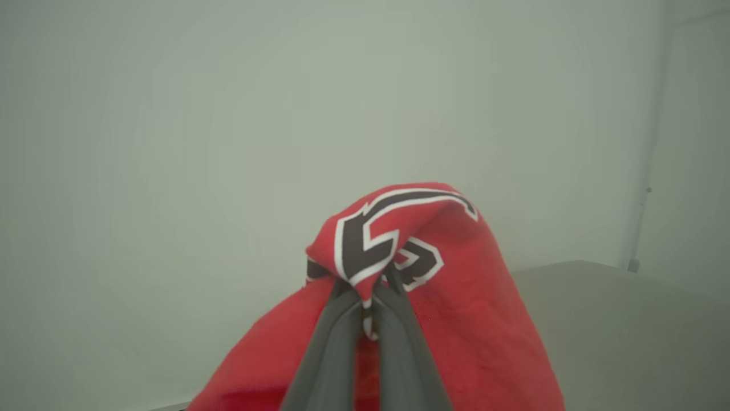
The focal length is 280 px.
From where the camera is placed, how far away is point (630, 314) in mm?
537

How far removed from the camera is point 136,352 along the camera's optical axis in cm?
69.3

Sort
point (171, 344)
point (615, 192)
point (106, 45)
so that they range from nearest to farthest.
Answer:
point (106, 45)
point (171, 344)
point (615, 192)

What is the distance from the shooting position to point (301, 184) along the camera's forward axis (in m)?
0.735

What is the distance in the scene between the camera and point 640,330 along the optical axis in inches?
19.34

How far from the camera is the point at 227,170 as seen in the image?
66.8 centimetres

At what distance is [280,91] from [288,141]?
11.4 cm

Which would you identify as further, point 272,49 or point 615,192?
point 615,192

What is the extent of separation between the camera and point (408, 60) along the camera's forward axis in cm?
72.6

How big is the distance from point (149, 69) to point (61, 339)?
65.5 cm

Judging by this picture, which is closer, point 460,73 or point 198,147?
point 198,147

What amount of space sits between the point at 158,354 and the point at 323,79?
0.817 meters

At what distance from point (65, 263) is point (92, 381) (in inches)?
12.40

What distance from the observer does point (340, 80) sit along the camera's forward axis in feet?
2.269

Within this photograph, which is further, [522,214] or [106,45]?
[522,214]

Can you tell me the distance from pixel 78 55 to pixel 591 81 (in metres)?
1.331

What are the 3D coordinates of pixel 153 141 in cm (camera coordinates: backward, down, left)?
(-60.3, -18.7, 46.2)

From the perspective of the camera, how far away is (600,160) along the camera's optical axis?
86.7 centimetres

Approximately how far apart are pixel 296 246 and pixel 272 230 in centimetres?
7.6

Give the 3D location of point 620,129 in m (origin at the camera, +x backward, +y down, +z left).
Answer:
(-0.866, -0.311, -0.819)

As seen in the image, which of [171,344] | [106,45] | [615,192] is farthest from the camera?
[615,192]

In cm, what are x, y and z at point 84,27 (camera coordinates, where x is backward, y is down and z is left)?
(-50.8, -38.7, 54.3)

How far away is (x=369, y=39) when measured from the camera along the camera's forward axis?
2.253ft
